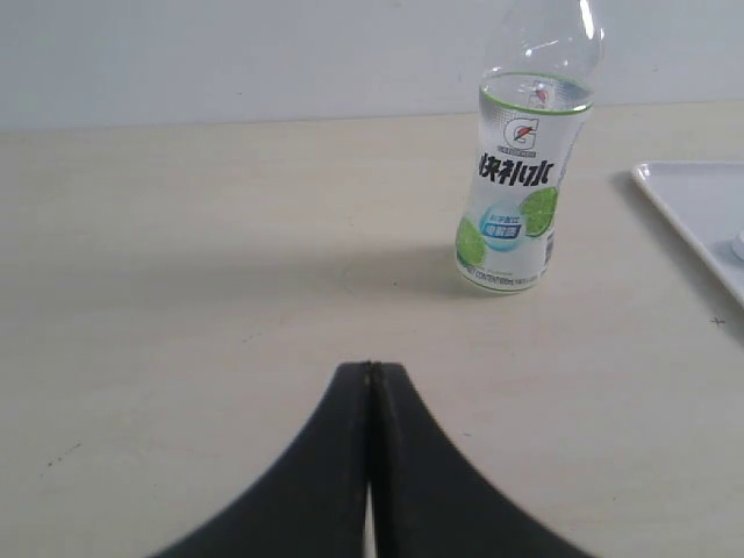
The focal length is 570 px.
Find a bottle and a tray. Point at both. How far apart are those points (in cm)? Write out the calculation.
Bottle: at (519, 197), depth: about 36.9 cm
Tray: at (699, 208), depth: about 51.5 cm
Offset across the image: about 19.8 cm
Depth offset = 51.5 - 36.9 = 14.6 cm
Distance = sqrt(offset across the image^2 + depth offset^2) = sqrt(19.8^2 + 14.6^2) = 24.6 cm
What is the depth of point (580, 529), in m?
0.27
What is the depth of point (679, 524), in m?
0.28
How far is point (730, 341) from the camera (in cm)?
38.0
